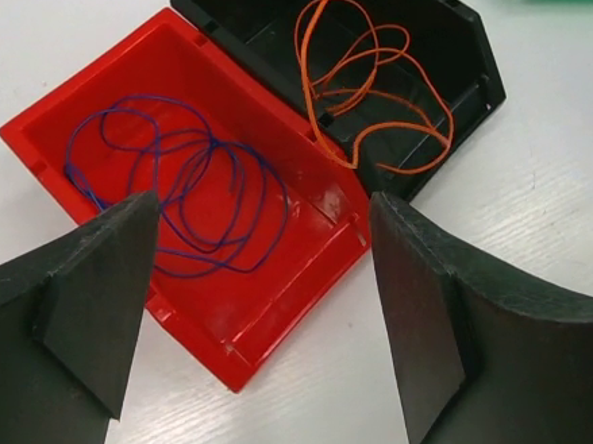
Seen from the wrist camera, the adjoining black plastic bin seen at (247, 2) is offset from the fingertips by 0.018 meters left.
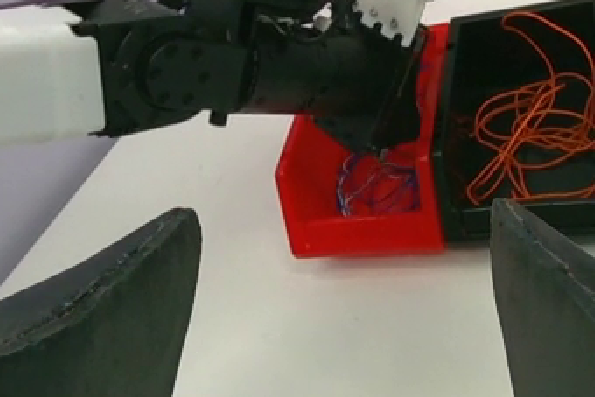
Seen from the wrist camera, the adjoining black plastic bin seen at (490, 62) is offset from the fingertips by 0.106 meters right.
